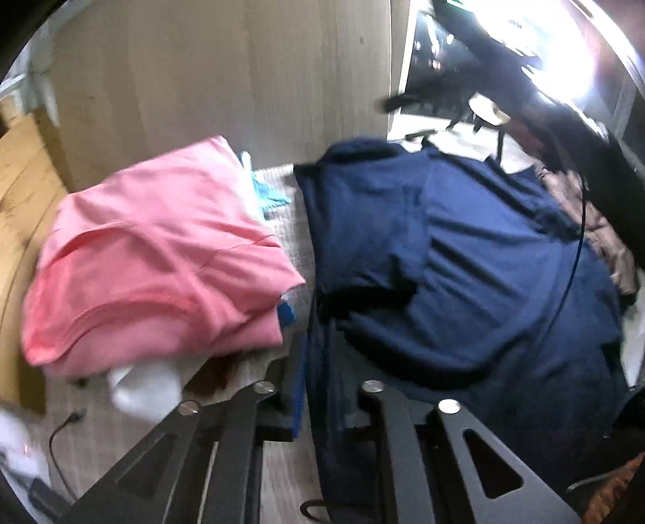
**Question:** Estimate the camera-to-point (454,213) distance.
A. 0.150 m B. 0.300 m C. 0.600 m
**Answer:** B

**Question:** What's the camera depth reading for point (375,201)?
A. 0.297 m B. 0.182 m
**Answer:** A

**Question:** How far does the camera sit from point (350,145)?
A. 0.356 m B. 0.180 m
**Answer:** A

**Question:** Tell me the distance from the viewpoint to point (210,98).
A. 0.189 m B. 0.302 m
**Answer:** B

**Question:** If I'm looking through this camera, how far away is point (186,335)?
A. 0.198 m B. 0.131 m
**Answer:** B

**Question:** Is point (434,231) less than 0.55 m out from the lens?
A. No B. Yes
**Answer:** B

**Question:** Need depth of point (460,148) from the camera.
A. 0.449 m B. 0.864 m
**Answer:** A

